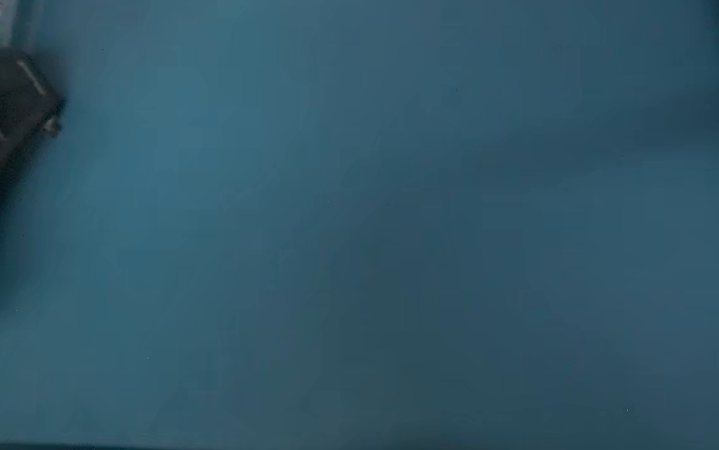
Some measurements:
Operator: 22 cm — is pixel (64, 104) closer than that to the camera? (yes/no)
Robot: Yes
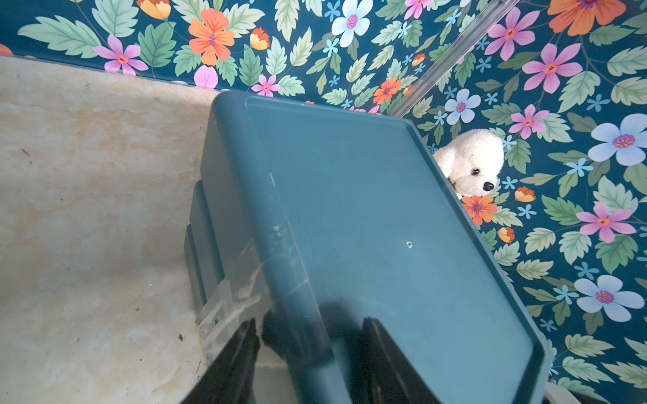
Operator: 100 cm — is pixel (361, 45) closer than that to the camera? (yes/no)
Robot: Yes
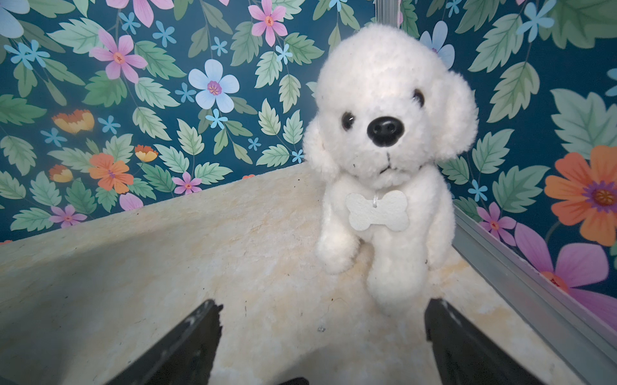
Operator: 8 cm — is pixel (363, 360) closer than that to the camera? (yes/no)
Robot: No
